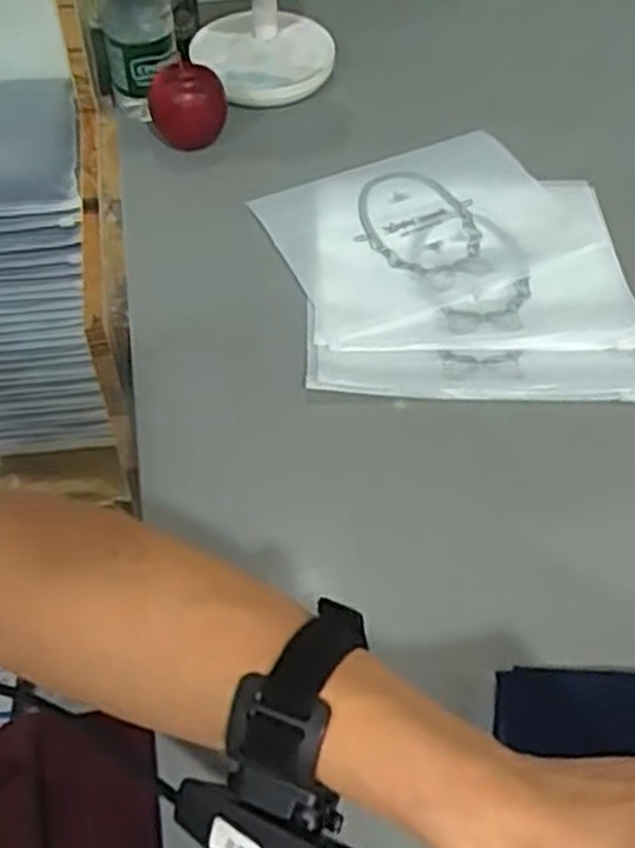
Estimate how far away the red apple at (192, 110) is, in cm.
73.7
